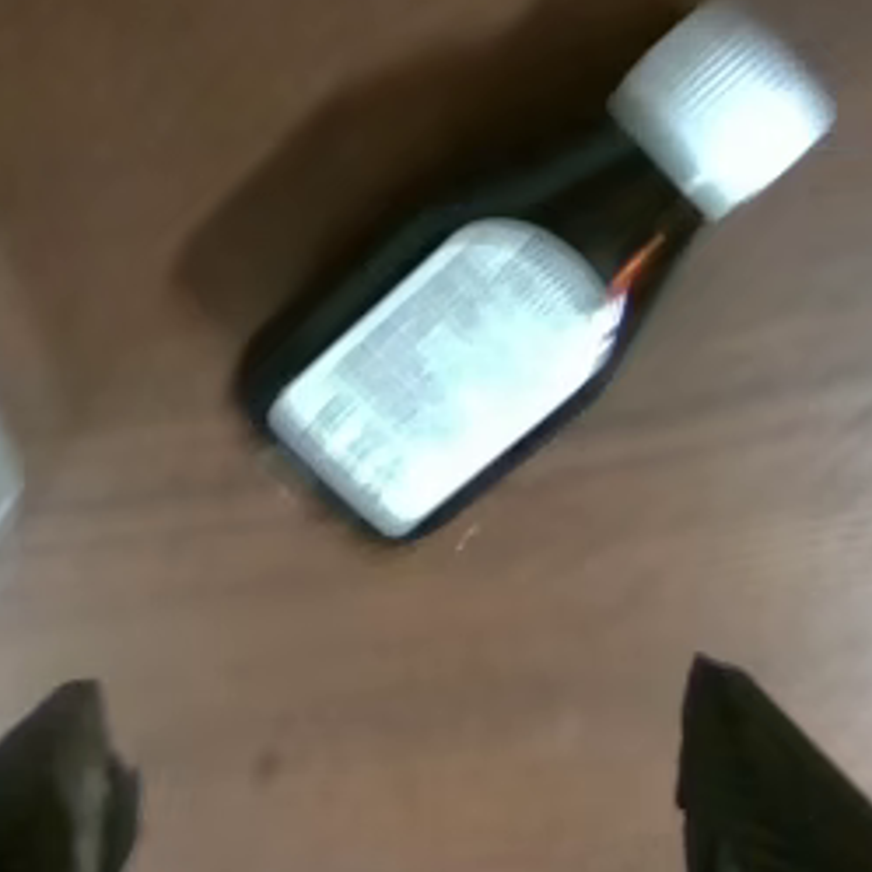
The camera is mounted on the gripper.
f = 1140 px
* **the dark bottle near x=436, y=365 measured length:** 11 centimeters.
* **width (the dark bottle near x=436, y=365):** 4 centimeters.
